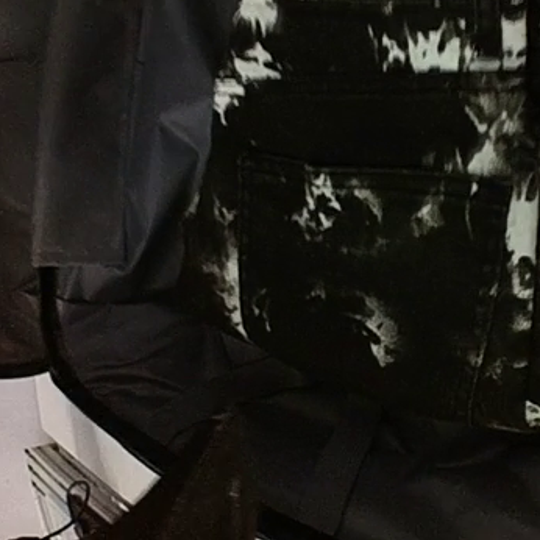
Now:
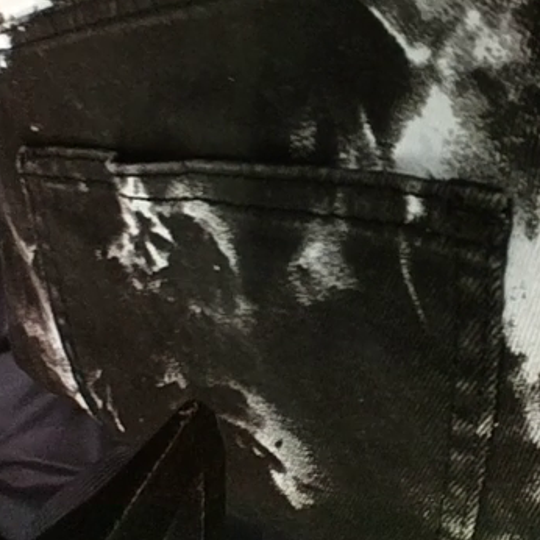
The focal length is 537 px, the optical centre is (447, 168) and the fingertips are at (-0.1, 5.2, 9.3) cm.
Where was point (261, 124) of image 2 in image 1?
[406, 151]
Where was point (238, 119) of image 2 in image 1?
[393, 148]
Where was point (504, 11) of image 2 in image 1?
[515, 113]
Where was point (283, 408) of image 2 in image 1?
[387, 302]
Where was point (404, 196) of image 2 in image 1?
[471, 183]
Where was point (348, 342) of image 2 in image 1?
[435, 254]
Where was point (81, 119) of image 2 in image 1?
[288, 141]
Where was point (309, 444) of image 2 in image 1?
[399, 322]
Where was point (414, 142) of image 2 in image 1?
[477, 162]
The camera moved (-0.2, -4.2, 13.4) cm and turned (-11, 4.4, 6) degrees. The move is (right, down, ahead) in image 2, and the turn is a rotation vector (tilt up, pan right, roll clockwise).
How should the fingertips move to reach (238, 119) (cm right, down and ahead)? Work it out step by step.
Match in image 1: (393, 148)
Lens distortion: too large to triangulate
Depth: about 10.8 cm
Right of the camera: about -4.5 cm
Down from the camera: about -1.0 cm
Offset = (right, down, depth) - fingertips = (-4.5, -1.0, 10.8) - (-0.1, 5.2, 9.3) = (-4.4, -6.2, 1.5) cm
If I closed now, would that point be between the fingertips? no
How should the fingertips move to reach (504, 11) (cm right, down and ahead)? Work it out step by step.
Match in image 1: (515, 113)
Lens distortion: small
Corrected for the turn = (515, 113) rotated by (11, -4.4, -6) degrees = (463, 1)
Shift in x = 463 - 504 = -41 px
Pixels from centre = 463 - 447 = 16 px
Depth = (focal length * move right - pixels from centre * move ahead) / shift = (537 * (-0.2) - 16 * 13.4) / (-41) = (-107.4 - 214.4) / (-41) = -321.8 / (-41) = 7.8 cm
Right of the camera = (x - centre x) * depth / focal length = (504 - 447) * 7.8 / 537 = 0.8 cm
Down from the camera = (y - centre y) * depth / focal length = (11 - 168) * 7.8 / 537 = -2.3 cm
Offset = (right, down, depth) - fingertips = (0.8, -2.3, 7.8) - (-0.1, 5.2, 9.3) = (0.9, -7.5, -1.5) cm
If I closed now, would that point be between the fingertips? no
